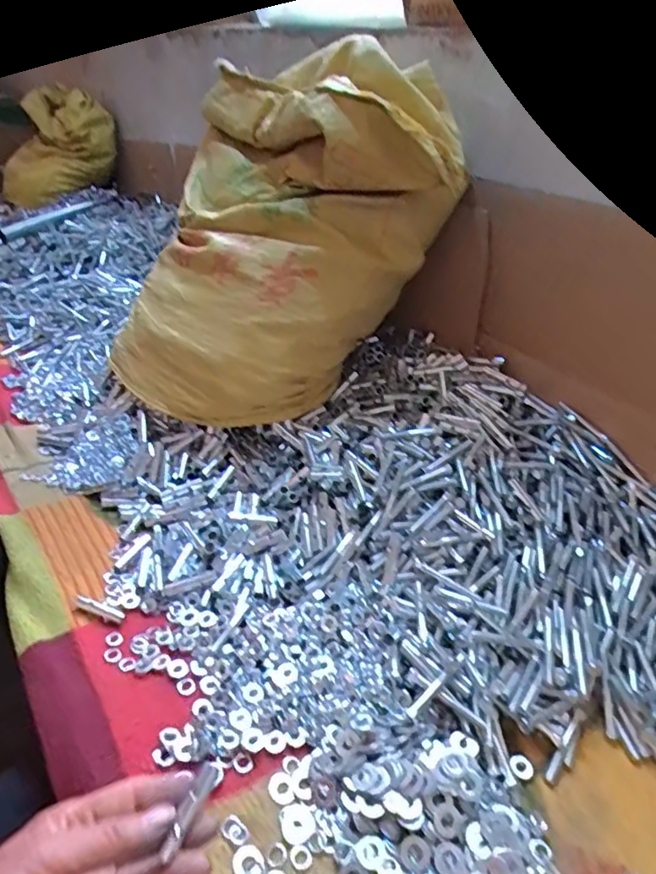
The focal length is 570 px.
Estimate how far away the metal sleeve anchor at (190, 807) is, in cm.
28.4
